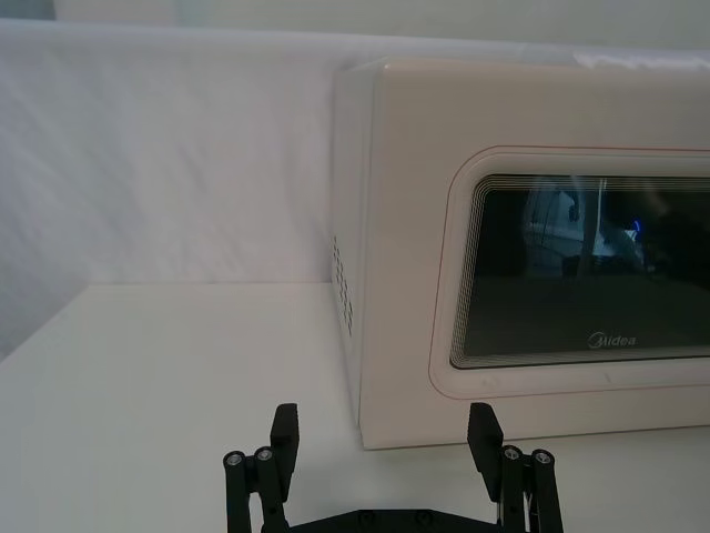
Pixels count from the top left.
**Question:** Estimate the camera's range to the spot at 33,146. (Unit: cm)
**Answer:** About 48.1 cm

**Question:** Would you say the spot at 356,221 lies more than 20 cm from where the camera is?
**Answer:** Yes

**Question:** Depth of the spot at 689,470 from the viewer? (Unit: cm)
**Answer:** About 30.1 cm

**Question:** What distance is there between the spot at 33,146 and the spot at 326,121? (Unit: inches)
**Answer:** About 12.8 in

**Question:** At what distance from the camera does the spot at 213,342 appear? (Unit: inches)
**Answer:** About 17.6 in

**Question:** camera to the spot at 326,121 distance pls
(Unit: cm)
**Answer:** About 50.4 cm

